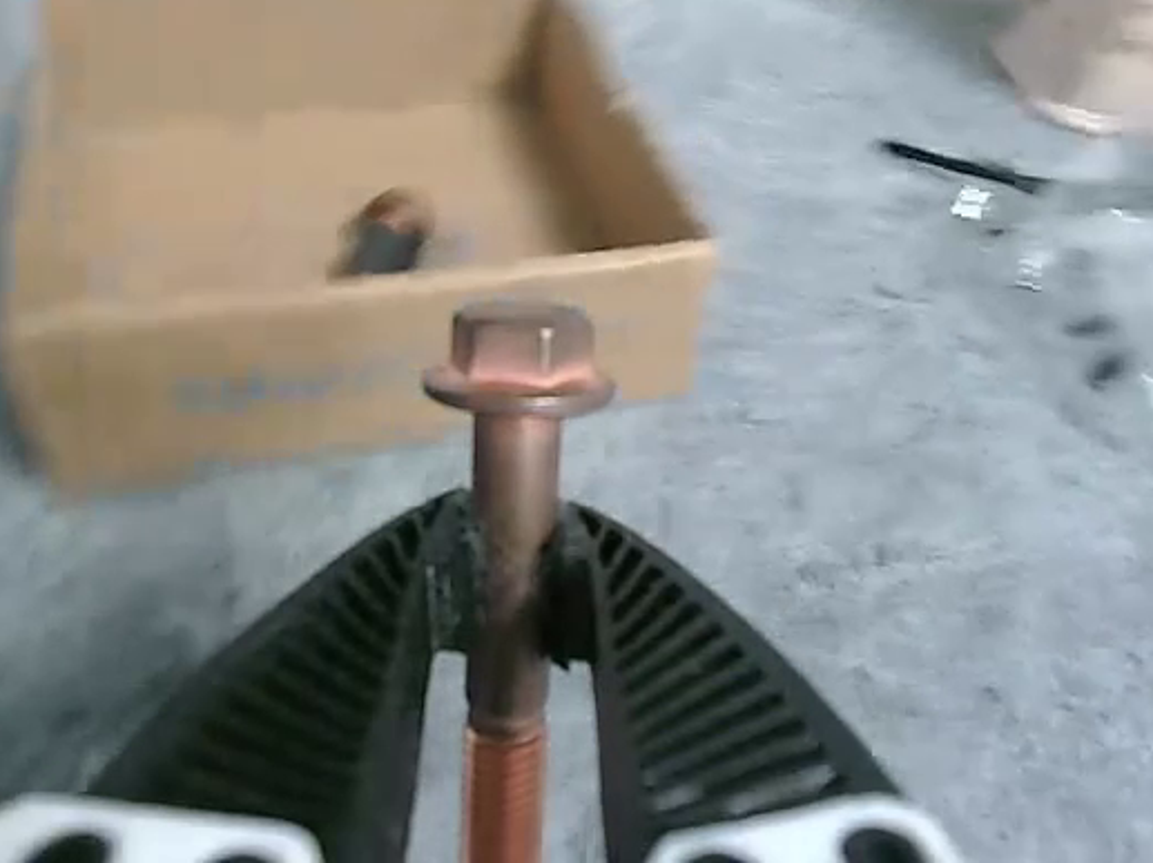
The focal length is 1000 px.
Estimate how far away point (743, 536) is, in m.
0.24
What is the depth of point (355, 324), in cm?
21.3
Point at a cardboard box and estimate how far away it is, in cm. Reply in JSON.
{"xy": [172, 348], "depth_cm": 20.3}
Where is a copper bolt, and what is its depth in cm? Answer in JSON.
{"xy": [511, 382], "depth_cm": 11.1}
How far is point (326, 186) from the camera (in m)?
0.31
